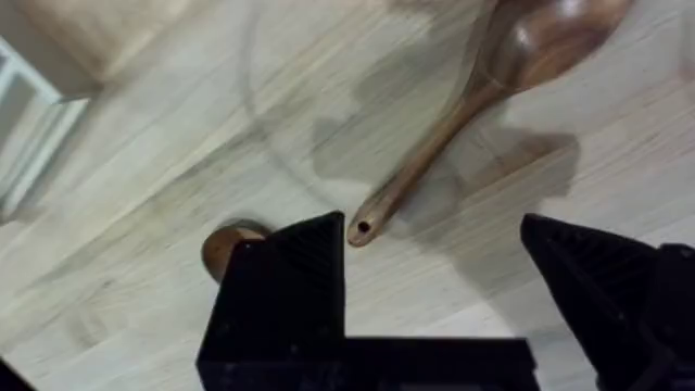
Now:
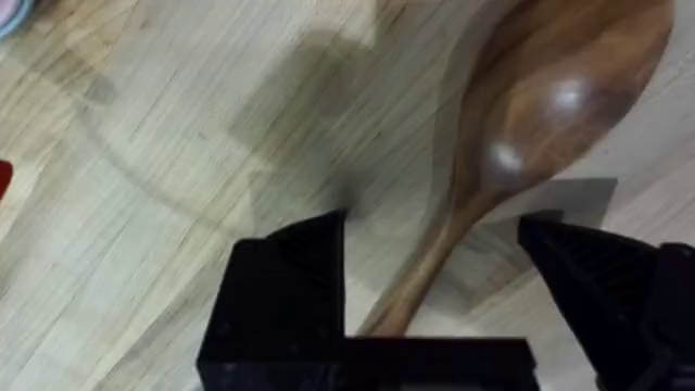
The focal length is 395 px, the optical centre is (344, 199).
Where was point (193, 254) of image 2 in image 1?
[269, 95]
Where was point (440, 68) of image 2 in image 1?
out of view
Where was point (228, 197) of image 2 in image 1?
[310, 52]
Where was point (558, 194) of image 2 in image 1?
[545, 111]
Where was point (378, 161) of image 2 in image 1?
[424, 50]
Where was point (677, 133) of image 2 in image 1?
[639, 80]
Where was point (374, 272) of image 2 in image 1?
[395, 145]
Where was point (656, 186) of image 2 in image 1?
[618, 122]
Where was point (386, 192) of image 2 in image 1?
[422, 77]
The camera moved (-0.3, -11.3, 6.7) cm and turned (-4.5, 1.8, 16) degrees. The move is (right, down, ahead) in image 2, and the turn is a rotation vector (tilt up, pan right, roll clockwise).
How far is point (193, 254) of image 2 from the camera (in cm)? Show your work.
Match in image 1: (269, 95)
Lens distortion: small
Without the rotation = (269, 95) rotated by (4.5, -1.8, -16) degrees = (223, 88)
Disparity in y = 88 − 254 = -166 px
Pixels from centre = 88 − 199 = -111 px
Depth = (focal length × move down − pixels from centre × move ahead) / disparity = (395 × (-11.3) − (-111) × 6.7) / (-166) = (-4463.5 − (-743.7)) / (-166) = -3719.8 / (-166) = 22.4 cm
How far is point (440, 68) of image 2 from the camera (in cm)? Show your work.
Match in image 1: out of view, so can't triangulate
Estimated depth ≈ 17.1 cm
